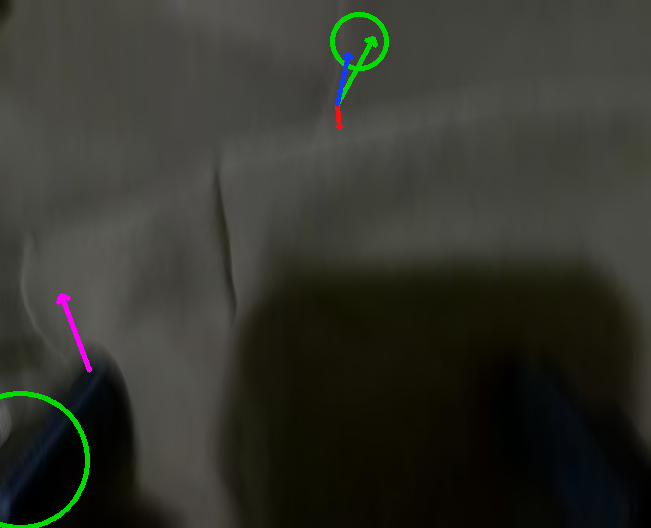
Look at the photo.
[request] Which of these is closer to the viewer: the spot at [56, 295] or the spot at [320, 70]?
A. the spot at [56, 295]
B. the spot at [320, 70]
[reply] A.
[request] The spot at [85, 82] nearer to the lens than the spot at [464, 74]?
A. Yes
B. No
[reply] A.
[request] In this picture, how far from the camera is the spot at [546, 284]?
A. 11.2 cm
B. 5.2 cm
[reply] A.
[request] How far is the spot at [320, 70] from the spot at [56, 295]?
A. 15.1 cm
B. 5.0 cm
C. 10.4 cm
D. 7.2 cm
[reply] C.
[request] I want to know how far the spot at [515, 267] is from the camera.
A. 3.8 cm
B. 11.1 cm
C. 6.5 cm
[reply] B.
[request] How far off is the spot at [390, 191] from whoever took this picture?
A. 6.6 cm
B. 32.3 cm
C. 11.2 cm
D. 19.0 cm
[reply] C.
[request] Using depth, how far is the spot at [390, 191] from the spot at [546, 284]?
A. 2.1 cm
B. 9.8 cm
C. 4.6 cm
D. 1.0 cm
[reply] C.
